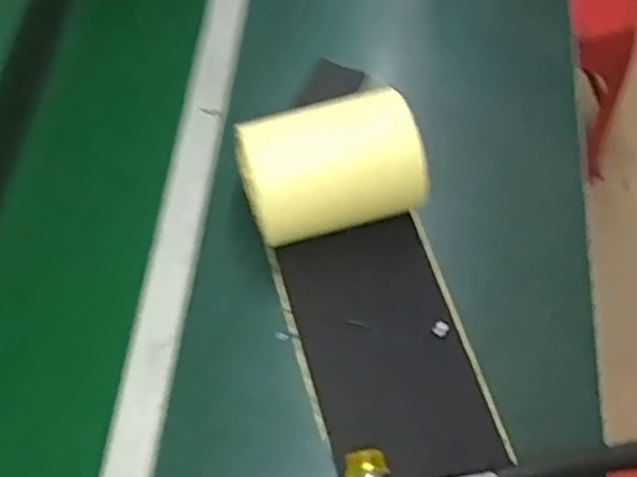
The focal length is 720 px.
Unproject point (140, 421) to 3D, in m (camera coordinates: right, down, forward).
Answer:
(-0.159, 0.164, 0.648)

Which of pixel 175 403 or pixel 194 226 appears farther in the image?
pixel 194 226

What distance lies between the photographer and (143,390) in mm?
661

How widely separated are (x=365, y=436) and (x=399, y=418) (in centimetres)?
3.6

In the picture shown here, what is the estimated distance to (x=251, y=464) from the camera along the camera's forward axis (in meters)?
0.64

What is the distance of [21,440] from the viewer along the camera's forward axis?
66.8 centimetres

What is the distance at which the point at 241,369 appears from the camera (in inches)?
27.05

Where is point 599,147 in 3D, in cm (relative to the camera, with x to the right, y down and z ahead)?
(61.0, -19.7, 153.7)

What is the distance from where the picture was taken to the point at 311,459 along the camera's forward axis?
2.161 ft

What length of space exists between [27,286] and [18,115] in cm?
18.4

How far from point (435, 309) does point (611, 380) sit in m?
1.03

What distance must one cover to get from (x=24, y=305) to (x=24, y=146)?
16.7 cm

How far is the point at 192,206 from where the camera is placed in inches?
29.36

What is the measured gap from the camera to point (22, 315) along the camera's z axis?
0.69 meters

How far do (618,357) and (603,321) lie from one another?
0.274 ft

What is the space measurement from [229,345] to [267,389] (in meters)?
0.06

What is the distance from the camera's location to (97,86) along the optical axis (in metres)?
0.83

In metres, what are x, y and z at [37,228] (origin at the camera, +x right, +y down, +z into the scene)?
(-0.283, -0.010, 0.731)

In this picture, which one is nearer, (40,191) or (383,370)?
(383,370)

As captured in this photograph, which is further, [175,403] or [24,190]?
[24,190]

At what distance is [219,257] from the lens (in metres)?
0.73
